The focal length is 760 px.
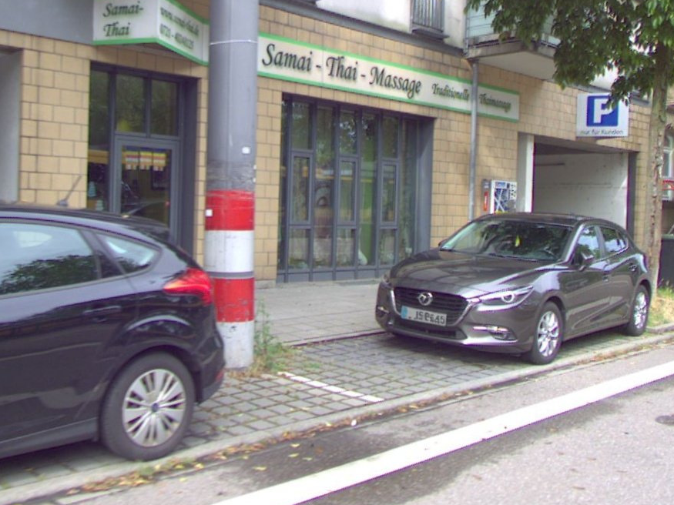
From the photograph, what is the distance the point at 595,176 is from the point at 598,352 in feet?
50.1

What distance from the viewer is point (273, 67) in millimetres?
11468

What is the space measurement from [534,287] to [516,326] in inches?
16.2

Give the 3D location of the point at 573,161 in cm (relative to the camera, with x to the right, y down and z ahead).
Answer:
(677, -259, 2340)

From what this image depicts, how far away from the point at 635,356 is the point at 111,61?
6.95 m

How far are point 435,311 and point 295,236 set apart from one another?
5.82 meters

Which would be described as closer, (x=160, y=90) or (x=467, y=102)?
(x=160, y=90)

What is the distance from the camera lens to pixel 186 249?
476 centimetres

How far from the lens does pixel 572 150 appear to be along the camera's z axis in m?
23.3

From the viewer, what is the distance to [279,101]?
13052 mm

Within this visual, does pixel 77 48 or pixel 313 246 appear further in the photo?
pixel 313 246

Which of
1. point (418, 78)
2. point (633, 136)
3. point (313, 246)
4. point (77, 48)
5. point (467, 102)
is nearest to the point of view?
point (77, 48)

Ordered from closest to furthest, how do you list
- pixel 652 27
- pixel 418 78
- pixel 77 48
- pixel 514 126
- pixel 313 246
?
pixel 77 48
pixel 652 27
pixel 313 246
pixel 418 78
pixel 514 126

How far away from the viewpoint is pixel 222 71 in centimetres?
1073

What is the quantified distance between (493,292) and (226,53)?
5332mm

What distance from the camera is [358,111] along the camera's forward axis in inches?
542

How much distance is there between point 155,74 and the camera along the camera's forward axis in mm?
10366

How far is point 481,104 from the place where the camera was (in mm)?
15893

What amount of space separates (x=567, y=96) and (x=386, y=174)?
19.3 feet

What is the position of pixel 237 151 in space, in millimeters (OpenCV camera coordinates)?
(-1463, -1428, 11107)

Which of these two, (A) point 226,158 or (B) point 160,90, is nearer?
(A) point 226,158

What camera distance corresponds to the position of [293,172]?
41.5 ft

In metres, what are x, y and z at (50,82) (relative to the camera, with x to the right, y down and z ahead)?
(-3.45, -1.97, 8.77)
